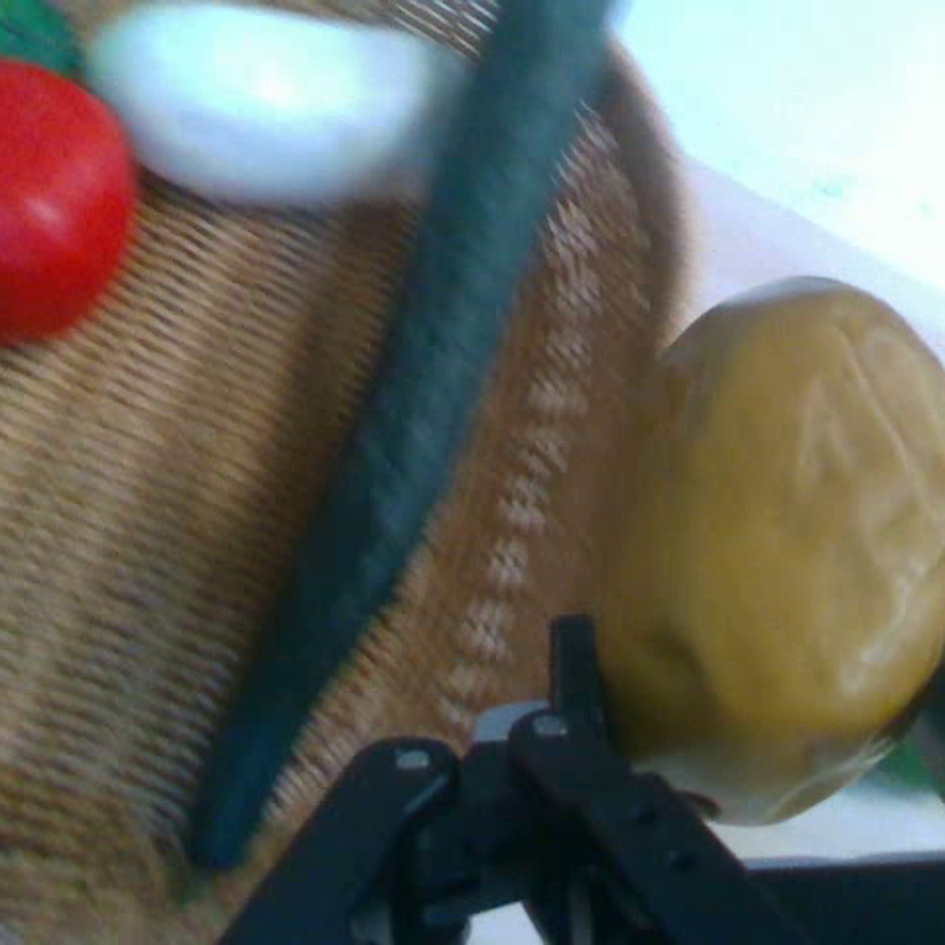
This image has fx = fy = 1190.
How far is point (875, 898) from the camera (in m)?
0.11
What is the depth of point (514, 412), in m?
0.39
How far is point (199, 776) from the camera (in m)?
0.33
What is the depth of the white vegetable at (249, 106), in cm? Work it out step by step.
Real size ~ 9.7 cm
Edge pixels: (90, 80), (424, 135)
Size in pixels = sqrt((424 - 90)**2 + (135 - 80)**2) = 338 px
Distance from the camera = focal length * real size / size in pixels = 1190 * 9.7 / 338 = 34.2 cm
